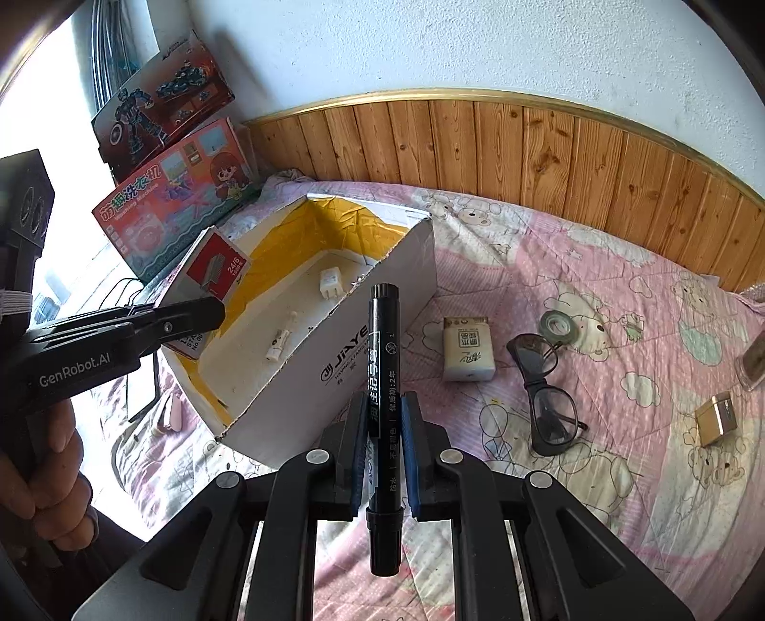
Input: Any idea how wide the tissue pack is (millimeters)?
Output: 54 millimetres.
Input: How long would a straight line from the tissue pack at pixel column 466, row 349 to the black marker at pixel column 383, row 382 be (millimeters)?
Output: 204 millimetres.
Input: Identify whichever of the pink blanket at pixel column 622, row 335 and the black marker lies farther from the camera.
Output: The pink blanket.
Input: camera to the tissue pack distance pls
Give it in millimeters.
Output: 303 millimetres.
